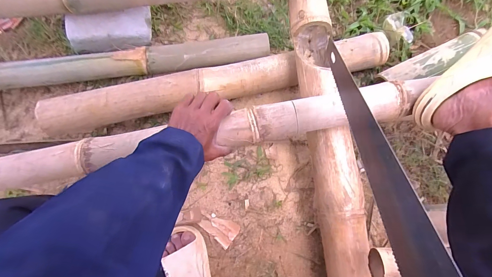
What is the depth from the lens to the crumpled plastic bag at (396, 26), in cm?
71.6
